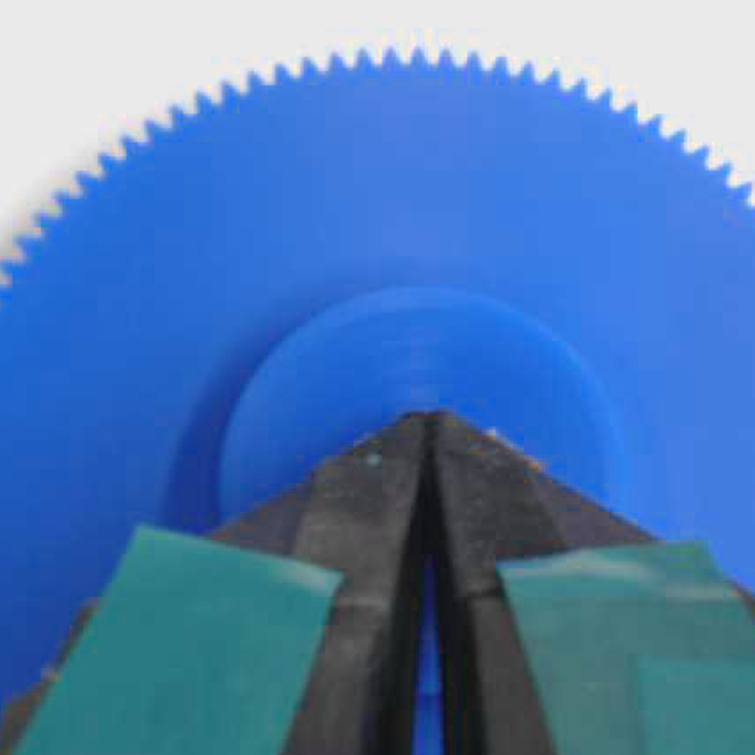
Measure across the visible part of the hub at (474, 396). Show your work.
Physical size: about 5.0 cm
Edges: (235, 408), (604, 391)
Size in the image = sqrt((604 - 235)^2 + (408 - 391)^2) = 369 px
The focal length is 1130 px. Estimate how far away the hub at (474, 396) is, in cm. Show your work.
Depth = focal length * physical size / size in the image = 1130 * 5.0 / 369 = 15.3 cm
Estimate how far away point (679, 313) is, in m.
0.154
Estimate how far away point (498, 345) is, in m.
0.155
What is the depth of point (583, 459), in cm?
15.4
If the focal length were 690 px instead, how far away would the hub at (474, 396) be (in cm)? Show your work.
Depth = focal length * physical size / size in the image = 690 * 5.0 / 369 = 9.3 cm
